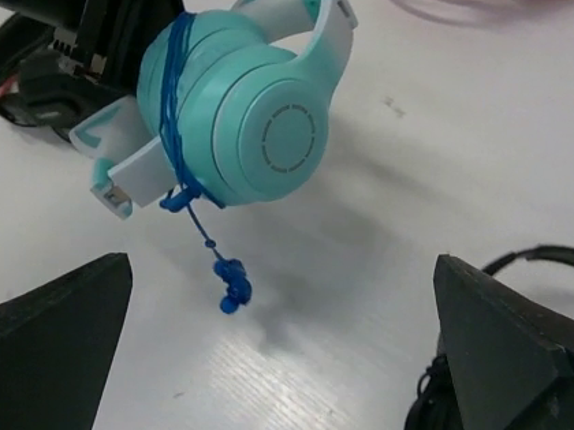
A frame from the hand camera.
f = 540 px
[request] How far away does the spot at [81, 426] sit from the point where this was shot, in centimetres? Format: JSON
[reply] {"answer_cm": 12.1}
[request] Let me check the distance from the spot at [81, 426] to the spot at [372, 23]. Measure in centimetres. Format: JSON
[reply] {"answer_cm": 45.6}
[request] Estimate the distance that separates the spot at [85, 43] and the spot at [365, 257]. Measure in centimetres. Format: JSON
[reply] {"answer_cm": 22.2}
